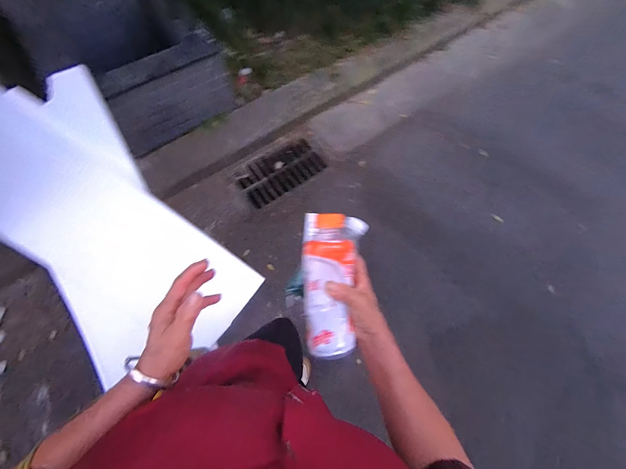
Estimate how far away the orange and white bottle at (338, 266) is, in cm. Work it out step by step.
Endpoints: (337, 214), (325, 358)
Real span ≈ 20.8 cm
Apparent span = sqrt((337 - 325)^2 + (358 - 214)^2) = 144 px
Focal length ≈ 260 px
Distance from the camera = focal length * real span / apparent span = 260 * 20.8 / 144 = 37.6 cm
